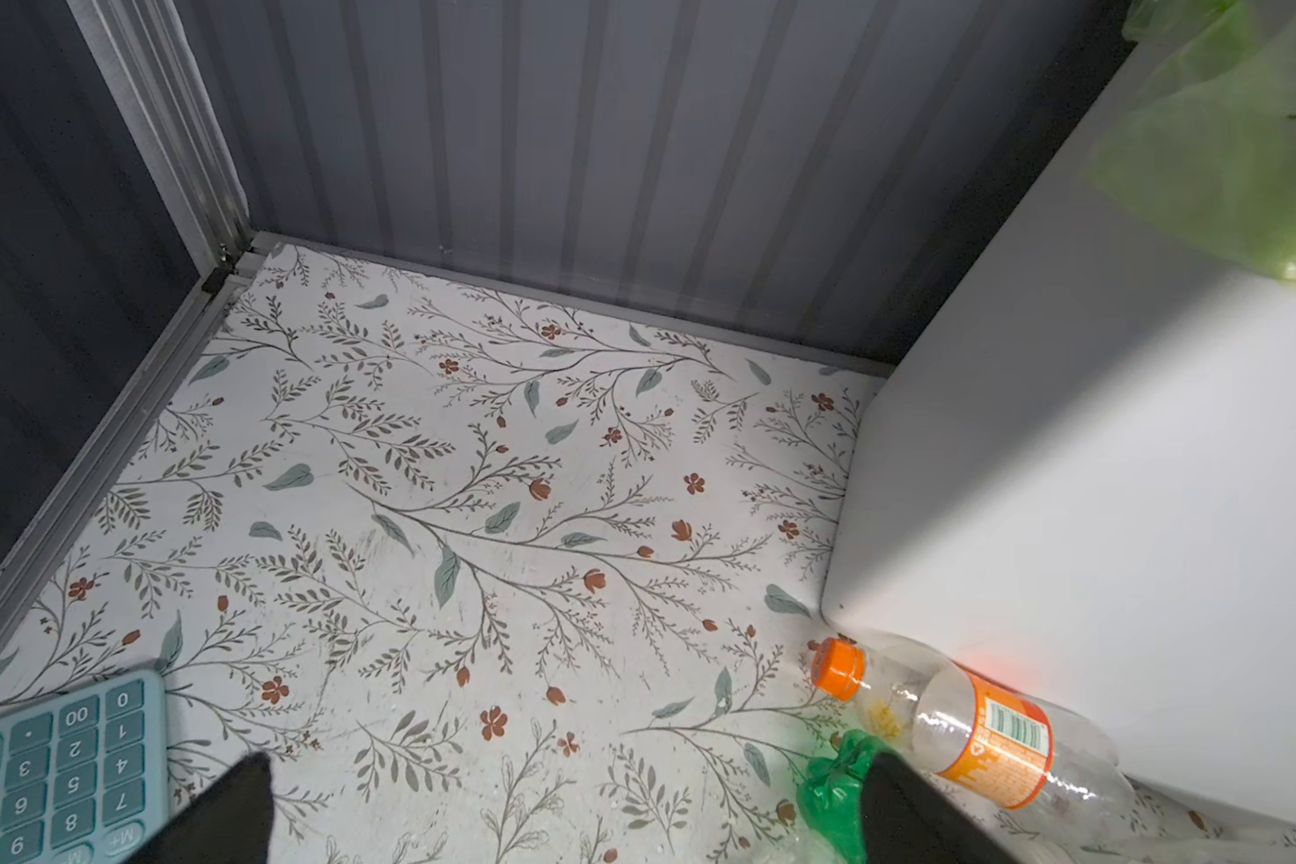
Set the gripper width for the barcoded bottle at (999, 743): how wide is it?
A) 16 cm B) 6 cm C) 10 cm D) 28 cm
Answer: B
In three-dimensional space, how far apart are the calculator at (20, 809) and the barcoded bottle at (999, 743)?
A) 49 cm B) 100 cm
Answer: A
